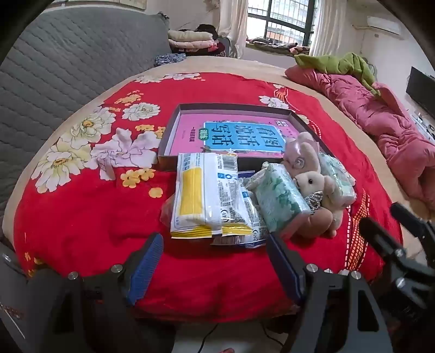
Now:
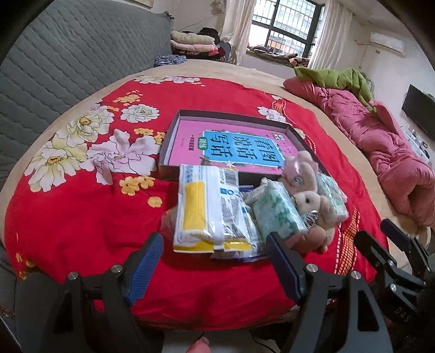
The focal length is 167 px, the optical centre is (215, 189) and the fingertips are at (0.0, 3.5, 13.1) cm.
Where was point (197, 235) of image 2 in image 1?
[194, 219]
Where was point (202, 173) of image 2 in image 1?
[200, 160]
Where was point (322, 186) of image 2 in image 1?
[326, 167]
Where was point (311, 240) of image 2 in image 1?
[317, 223]
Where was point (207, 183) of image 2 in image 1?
[204, 169]
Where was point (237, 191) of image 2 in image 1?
[236, 175]
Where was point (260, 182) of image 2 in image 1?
[261, 166]
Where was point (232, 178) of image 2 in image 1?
[230, 163]
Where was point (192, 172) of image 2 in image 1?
[190, 160]
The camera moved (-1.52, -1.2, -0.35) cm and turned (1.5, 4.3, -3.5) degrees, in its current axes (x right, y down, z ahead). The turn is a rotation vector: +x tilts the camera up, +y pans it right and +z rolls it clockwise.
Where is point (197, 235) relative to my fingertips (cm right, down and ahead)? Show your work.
Match in image 1: (194, 219)
Lens distortion: small
Corrected for the turn = (194, 219) rotated by (-1.5, -4.3, 3.5) degrees = (179, 222)
Disparity in x = 179 - 197 = -18 px
Pixels from centre = 179 - 215 = -36 px
Depth = (focal length * move right - pixels from centre * move ahead) / disparity = (167 * (-1.52) - (-36) * (-0.35)) / (-18) = (-253.84 - 12.6) / (-18) = -266.44 / (-18) = 14.8 cm
Right of the camera = (x - centre x) * depth / focal length = (197 - 215) * 14.8 / 167 = -1.6 cm
Down from the camera = (y - centre y) * depth / focal length = (235 - 189) * 14.8 / 167 = 4.1 cm
Offset = (right, down, depth) - fingertips = (-1.6, 4.1, 14.8) - (0.0, 3.5, 13.1) = (-1.6, 0.6, 1.7) cm
Would the fingertips close on that exact spot? no
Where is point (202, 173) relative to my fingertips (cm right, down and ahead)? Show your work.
Match in image 1: (200, 160)
Lens distortion: small
Corrected for the turn = (200, 160) rotated by (-1.5, -4.3, 3.5) degrees = (189, 163)
Disparity in x = 189 - 202 = -13 px
Pixels from centre = 189 - 215 = -26 px
Depth = (focal length * move right - pixels from centre * move ahead) / disparity = (167 * (-1.52) - (-26) * (-0.35)) / (-13) = (-253.84 - 9.1) / (-13) = -262.94 / (-13) = 20.2 cm
Right of the camera = (x - centre x) * depth / focal length = (202 - 215) * 20.2 / 167 = -1.6 cm
Down from the camera = (y - centre y) * depth / focal length = (173 - 189) * 20.2 / 167 = -1.9 cm
Offset = (right, down, depth) - fingertips = (-1.6, -1.9, 20.2) - (0.0, 3.5, 13.1) = (-1.6, -5.4, 7.1) cm
Would the fingertips close on that exact spot? no
